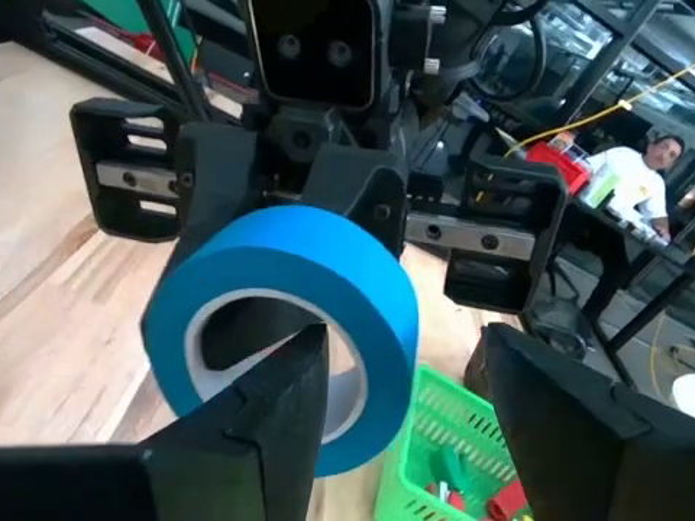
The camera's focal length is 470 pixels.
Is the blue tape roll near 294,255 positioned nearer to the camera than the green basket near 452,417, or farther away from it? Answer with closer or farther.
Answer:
closer
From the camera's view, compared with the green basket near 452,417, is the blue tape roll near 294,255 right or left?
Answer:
left
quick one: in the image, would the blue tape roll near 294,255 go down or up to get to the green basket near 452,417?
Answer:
down
